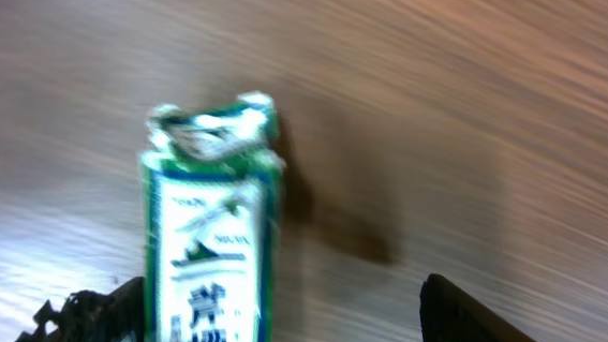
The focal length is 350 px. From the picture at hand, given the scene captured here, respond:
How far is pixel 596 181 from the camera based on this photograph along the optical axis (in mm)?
115

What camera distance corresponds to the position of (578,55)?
0.109 meters

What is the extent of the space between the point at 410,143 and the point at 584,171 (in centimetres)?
5.9

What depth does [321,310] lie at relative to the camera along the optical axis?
0.110 m

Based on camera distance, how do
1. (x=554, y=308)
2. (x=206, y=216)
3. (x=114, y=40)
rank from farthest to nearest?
1. (x=554, y=308)
2. (x=114, y=40)
3. (x=206, y=216)

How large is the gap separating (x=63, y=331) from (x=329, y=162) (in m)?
0.075

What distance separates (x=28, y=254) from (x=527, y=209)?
154mm

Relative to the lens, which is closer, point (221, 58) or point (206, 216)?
point (206, 216)

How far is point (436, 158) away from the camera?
0.108 m

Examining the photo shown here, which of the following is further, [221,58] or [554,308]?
[554,308]

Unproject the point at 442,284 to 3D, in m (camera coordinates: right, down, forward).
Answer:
(0.035, 0.029, 0.088)

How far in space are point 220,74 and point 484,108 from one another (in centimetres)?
8.0

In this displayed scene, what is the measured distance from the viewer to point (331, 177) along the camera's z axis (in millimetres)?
106

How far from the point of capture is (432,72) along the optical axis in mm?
105

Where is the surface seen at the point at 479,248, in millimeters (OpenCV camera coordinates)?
(56, 25, 113)

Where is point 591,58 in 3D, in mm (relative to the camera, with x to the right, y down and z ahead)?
(89, -35, 110)

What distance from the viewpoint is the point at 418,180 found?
10.9cm

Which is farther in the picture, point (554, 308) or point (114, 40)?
point (554, 308)

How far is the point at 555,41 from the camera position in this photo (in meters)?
0.108

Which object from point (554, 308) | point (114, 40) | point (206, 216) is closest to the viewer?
point (206, 216)

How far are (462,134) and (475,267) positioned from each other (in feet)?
0.142

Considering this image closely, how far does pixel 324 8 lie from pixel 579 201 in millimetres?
102

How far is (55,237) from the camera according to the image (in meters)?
0.099
